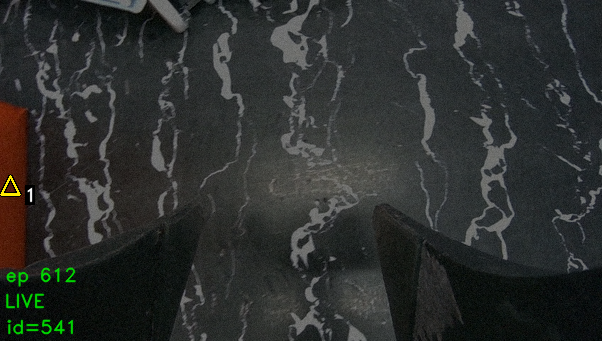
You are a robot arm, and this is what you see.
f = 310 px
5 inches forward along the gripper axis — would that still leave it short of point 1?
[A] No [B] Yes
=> A
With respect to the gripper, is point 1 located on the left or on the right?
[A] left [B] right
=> A
